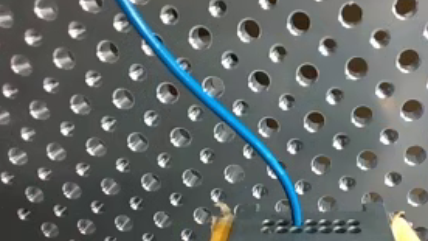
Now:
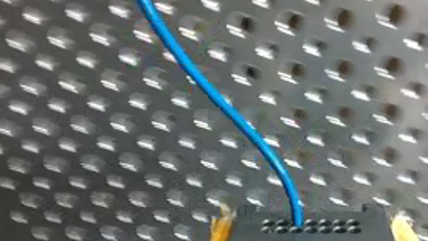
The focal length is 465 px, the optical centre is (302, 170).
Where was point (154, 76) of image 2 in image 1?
[166, 92]
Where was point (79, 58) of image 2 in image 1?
[88, 78]
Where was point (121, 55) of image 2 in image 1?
[130, 72]
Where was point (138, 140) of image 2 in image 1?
[155, 158]
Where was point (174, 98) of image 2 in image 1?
[188, 112]
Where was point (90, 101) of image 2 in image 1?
[102, 123]
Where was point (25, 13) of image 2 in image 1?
[27, 38]
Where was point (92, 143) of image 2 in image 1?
[108, 166]
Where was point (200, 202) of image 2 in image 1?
hidden
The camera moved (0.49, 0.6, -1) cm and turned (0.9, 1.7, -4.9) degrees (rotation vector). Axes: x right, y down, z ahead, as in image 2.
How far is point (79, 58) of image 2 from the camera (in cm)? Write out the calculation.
Same point in image 1: (88, 78)
Lens distortion: small
With the camera's turn undone = (88, 78) rotated by (-0.9, -1.7, 4.9) degrees = (80, 66)
Parallax in y = 66 − 58 = 8 px, too small to triangulate
Estimated depth ≈ 20.8 cm
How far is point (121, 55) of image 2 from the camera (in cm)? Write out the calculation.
Same point in image 1: (130, 72)
Lens distortion: small
With the camera's turn undone = (130, 72) rotated by (-0.9, -1.7, 4.9) degrees = (124, 64)
Parallax in y = 64 − 55 = 9 px, too small to triangulate
Estimated depth ≈ 20.4 cm
